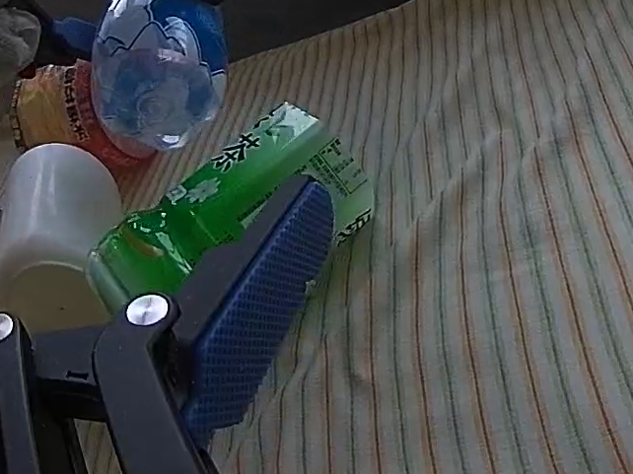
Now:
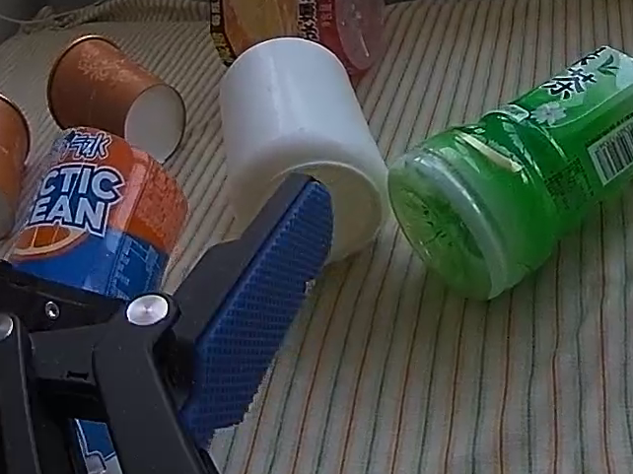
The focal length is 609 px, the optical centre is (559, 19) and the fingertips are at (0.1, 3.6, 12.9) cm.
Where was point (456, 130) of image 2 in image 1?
[121, 221]
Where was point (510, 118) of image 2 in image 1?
[170, 201]
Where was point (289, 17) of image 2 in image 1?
[63, 121]
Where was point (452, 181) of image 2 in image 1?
[104, 275]
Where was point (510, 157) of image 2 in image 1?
[152, 243]
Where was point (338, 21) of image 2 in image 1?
[101, 116]
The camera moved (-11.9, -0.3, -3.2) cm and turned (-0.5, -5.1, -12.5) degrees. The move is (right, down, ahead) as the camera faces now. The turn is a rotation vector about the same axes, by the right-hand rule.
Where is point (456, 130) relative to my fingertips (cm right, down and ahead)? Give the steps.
Same point in image 1: (121, 221)
Lens distortion: too large to triangulate
Depth by eye ~ 21.8 cm
Right of the camera ~ -3.8 cm
Down from the camera ~ 4.1 cm
Offset = (right, down, depth) - fingertips = (-3.8, 4.1, 21.8) - (0.1, 3.6, 12.9) = (-3.9, 0.5, 8.9) cm
Would closing now pinch that exact spot? no
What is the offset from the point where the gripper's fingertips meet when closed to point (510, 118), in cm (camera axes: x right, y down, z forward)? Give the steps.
Same point in image 1: (170, 201)
Lens distortion: too large to triangulate
Depth by eye ~ 22.8 cm
Right of the camera = (x - centre x) * depth / focal length = (510 - 559) * 22.8 / 609 = -1.8 cm
Down from the camera = (y - centre y) * depth / focal length = (118 - 19) * 22.8 / 609 = 3.7 cm
Offset = (right, down, depth) - fingertips = (-1.8, 3.7, 22.8) - (0.1, 3.6, 12.9) = (-1.9, 0.1, 9.9) cm
Would closing now pinch that exact spot? no
